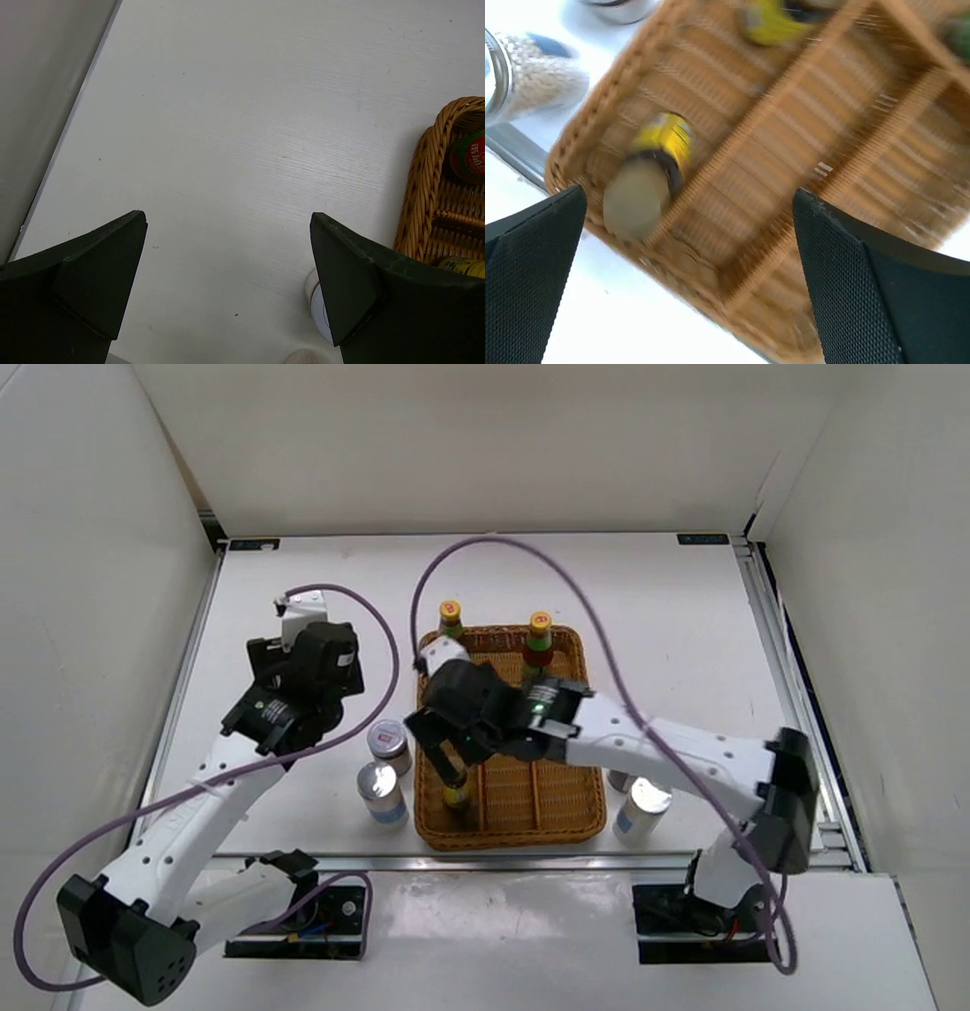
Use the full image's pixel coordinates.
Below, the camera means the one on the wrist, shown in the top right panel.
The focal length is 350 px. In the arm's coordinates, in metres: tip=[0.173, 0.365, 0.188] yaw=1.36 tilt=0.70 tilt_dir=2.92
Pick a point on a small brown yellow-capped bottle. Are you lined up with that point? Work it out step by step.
Small brown yellow-capped bottle: at (645, 185)
Spot straight below the gripper: (695, 141)
Gap right in the picture ≈ -0.025 m
Gap up in the picture ≈ -0.006 m
Picture right, in the arm's axes = (cos(yaw), sin(yaw)) = (cos(1.36), sin(1.36)) = (0.209, 0.978)
Picture up, in the arm's axes = (-sin(yaw), cos(yaw)) = (-0.978, 0.209)
Move = gap right * picture right + gap up * picture up = -0.025 * (0.209, 0.978) + (-0.006) * (-0.978, 0.209) = (0.001, -0.026) m
Target = tip + move = (0.173, 0.365) + (0.001, -0.026) = (0.174, 0.339) m
Distance to move = sqrt(0.001^2 + (-0.026)^2) = 0.026 m
Lined up (within 0.02 m)? 0.026 >= 0.02, so no
